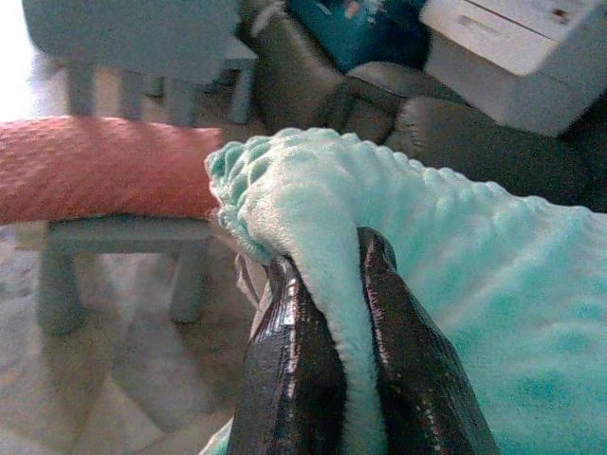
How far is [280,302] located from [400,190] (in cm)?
8.0

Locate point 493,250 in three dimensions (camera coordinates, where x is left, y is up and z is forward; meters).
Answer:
(-0.061, -0.007, 0.130)

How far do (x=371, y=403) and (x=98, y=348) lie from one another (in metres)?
0.901

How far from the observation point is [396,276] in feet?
0.242

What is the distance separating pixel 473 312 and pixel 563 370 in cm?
2.4

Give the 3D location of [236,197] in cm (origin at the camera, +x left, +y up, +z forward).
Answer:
(2.4, 1.0, 12.7)

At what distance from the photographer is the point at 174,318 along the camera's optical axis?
34.61 inches

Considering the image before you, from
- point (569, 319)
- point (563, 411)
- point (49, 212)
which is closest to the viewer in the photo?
point (563, 411)

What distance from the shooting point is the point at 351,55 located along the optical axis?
1.019 m

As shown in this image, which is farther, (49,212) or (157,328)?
(157,328)

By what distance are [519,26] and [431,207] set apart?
84.0 centimetres

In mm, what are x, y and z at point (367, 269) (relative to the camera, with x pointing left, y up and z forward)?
(-11, -8, 75)

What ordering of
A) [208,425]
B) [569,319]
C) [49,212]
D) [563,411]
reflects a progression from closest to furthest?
[563,411] → [569,319] → [49,212] → [208,425]

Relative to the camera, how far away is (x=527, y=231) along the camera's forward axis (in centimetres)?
14.0

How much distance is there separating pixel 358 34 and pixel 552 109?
1.635ft

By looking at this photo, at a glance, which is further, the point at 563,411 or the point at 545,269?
the point at 545,269

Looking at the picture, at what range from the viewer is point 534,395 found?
9.0 centimetres

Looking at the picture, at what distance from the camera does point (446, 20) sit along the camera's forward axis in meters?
0.878

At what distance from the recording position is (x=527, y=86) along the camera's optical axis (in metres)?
0.805

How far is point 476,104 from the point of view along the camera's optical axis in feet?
2.960

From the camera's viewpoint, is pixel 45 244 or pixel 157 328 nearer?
pixel 45 244

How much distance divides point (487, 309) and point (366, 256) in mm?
52

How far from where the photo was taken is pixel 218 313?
36.33 inches
